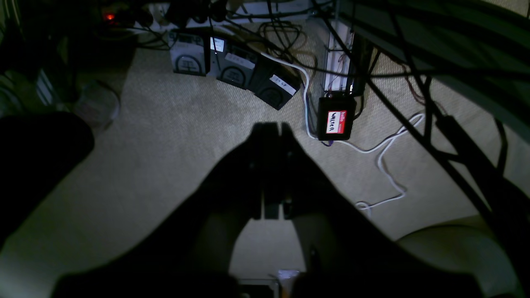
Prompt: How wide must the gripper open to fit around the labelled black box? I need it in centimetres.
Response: 8.7

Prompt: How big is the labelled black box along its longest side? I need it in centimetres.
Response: 12.3

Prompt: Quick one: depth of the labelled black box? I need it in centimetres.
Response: 56.0

